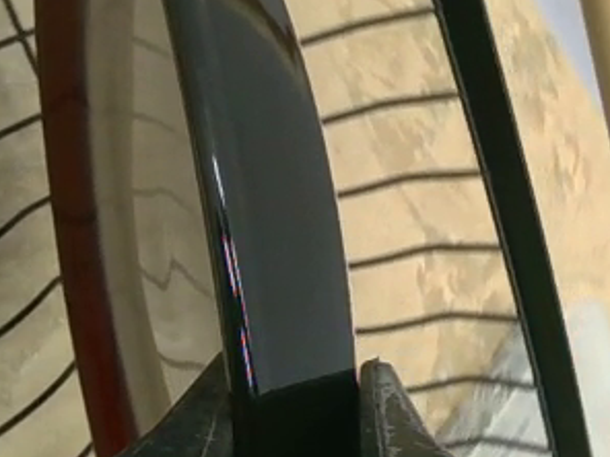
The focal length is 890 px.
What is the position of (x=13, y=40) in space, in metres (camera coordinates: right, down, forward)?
(-0.102, -0.066, 0.316)

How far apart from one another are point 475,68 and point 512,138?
24mm

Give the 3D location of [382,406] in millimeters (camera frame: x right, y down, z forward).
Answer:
(10, 23, 114)

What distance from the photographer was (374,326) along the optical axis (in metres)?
0.454

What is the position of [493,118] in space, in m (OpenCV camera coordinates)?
(0.056, -0.033, 0.263)

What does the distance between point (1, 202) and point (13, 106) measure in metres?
0.034

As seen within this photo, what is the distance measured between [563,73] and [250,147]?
51.2 cm

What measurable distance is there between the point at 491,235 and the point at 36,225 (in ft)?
0.962

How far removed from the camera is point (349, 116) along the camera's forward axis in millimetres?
439

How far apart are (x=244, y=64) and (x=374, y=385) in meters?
0.048

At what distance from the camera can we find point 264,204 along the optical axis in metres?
0.120

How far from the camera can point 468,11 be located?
0.251m

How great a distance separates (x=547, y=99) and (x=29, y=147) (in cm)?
36.3

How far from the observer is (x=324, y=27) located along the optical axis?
42.7 cm

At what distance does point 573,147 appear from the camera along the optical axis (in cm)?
60.0

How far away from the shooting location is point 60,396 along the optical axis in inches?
13.06

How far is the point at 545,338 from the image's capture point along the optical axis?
11.44 inches

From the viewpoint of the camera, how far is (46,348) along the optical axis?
0.327 metres
